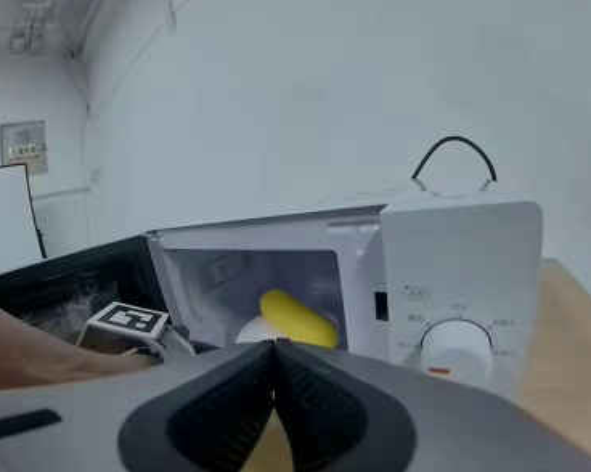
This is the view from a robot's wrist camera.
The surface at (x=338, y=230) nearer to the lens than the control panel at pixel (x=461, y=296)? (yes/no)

No.

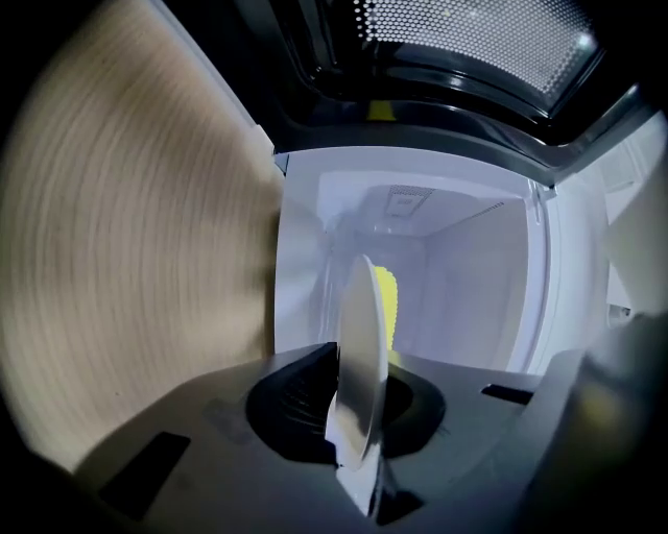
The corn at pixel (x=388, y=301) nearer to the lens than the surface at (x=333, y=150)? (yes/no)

No.

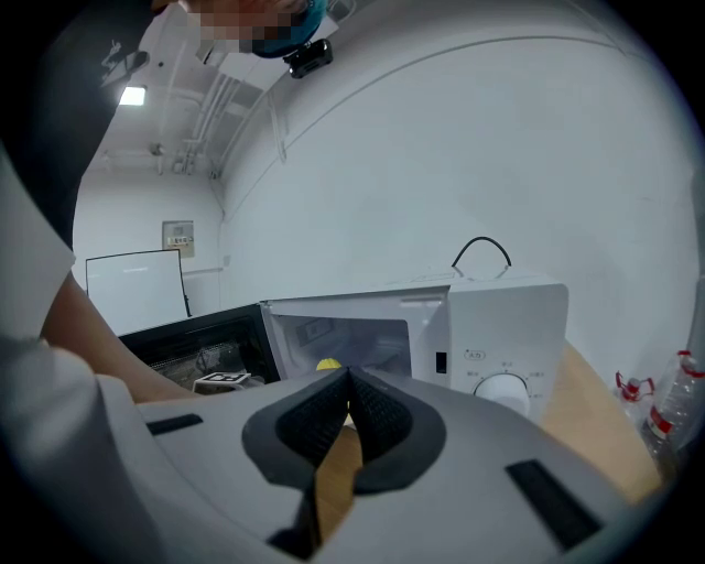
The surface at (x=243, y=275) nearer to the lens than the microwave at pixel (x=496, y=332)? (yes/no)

No.

